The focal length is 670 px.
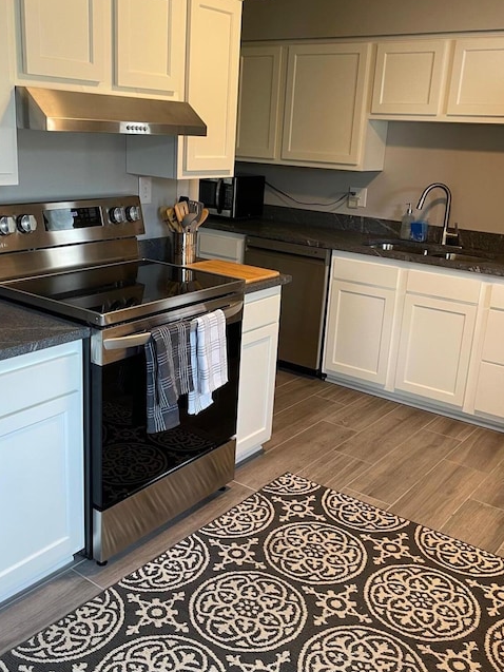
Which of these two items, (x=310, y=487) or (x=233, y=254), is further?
(x=233, y=254)

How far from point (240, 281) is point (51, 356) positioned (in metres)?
0.92

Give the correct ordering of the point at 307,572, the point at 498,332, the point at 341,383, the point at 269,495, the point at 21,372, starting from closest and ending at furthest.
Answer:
the point at 21,372
the point at 307,572
the point at 269,495
the point at 498,332
the point at 341,383

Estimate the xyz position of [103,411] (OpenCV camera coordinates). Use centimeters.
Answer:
(-49, 25, 222)

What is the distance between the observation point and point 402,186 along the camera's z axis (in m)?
4.39

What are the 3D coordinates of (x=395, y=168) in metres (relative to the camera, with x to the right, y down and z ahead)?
(0.95, -1.11, 4.40)

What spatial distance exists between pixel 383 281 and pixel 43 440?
93.2 inches

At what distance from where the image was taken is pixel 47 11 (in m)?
2.19

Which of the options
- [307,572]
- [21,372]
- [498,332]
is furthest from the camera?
[498,332]

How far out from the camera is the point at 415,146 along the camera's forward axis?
4.29 metres

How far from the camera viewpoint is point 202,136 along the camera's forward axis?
2.88 m

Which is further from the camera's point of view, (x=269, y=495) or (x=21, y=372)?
(x=269, y=495)

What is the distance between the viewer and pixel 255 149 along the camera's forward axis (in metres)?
4.64

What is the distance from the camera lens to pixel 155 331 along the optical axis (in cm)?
229

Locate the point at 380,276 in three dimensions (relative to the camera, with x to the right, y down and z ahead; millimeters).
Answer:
(747, -346, 3905)

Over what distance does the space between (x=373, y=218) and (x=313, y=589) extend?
282 centimetres

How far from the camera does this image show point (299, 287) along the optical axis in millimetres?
4203

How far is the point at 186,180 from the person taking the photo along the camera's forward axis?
3317mm

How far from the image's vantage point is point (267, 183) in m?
5.05

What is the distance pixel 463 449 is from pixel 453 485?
1.34ft

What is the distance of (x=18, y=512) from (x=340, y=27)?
11.1ft

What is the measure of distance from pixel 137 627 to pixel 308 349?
7.93 feet

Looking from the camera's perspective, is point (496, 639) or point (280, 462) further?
point (280, 462)
